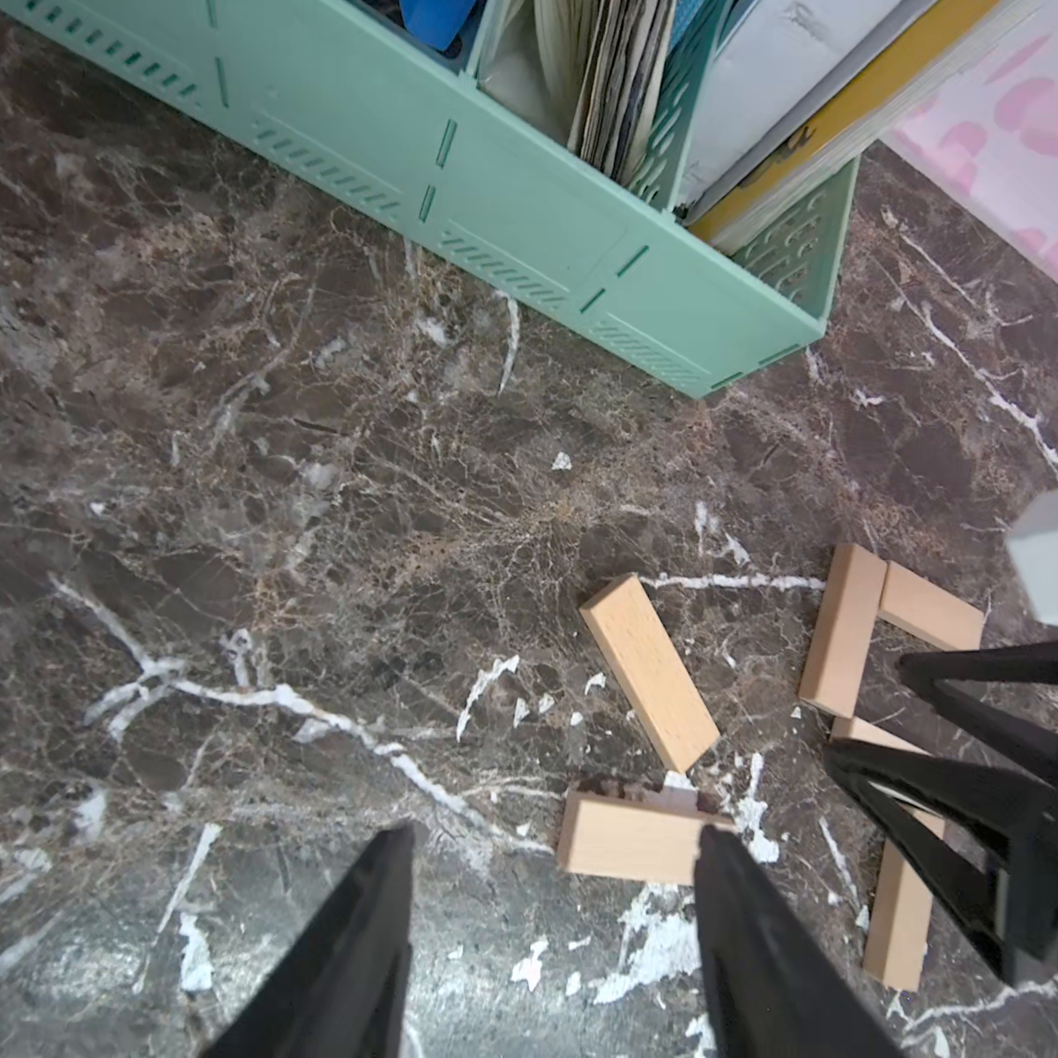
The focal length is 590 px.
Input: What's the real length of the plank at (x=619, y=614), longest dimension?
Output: 3.6 in
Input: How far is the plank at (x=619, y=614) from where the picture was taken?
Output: 11.1 in
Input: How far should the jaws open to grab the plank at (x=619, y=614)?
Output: 1.3 in
